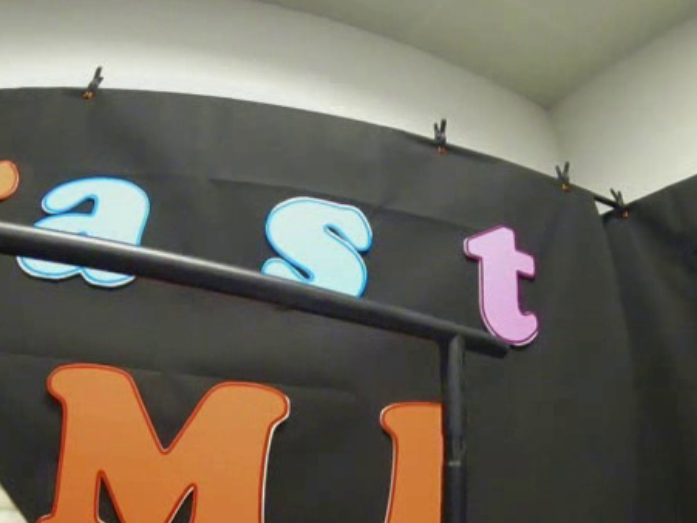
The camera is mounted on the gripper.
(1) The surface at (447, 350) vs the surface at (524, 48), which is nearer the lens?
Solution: The surface at (447, 350), by the look of it.
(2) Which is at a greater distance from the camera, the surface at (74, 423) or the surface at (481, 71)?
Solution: The surface at (481, 71) lies farther out.
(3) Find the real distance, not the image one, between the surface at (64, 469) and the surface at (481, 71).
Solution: Best guess: 270.9 cm.
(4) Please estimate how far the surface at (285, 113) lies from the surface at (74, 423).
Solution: Roughly 85.5 cm.
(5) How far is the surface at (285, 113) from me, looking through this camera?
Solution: That's 109.8 cm.
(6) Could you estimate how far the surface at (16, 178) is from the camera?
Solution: Depth: 80.4 cm.
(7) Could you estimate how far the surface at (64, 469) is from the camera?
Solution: Depth: 59.1 cm.
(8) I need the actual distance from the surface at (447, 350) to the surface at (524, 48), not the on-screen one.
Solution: They're about 253.8 cm apart.
